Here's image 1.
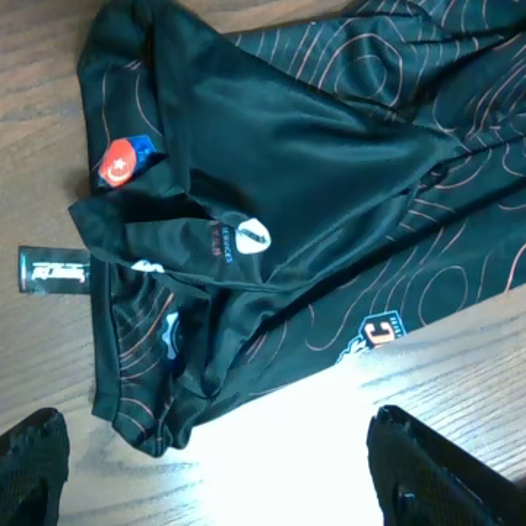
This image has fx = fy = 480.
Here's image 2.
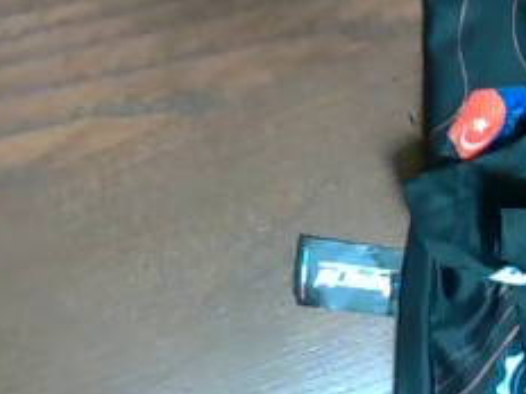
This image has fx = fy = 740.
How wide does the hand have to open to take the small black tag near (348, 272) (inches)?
1.2 in
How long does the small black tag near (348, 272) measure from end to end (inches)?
1.8 in
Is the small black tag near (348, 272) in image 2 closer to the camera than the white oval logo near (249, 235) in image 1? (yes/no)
no
